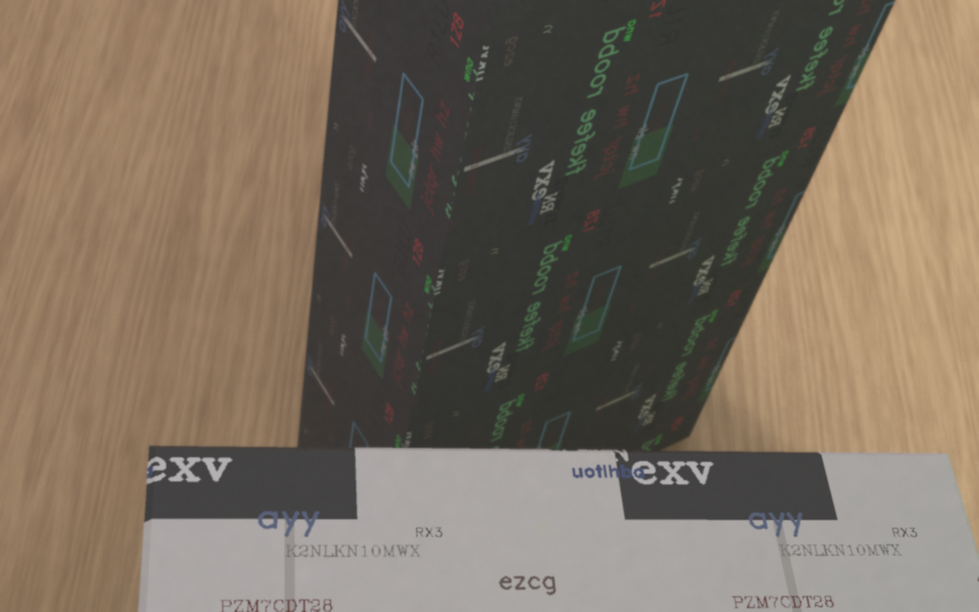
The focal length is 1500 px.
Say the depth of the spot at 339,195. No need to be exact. 275 millimeters
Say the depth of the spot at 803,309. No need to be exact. 406 millimeters
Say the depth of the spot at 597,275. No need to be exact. 280 millimeters
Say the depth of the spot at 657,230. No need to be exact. 280 millimeters
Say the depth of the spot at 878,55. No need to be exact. 475 millimeters
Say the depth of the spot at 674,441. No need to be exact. 371 millimeters
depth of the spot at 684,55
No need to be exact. 239 millimeters
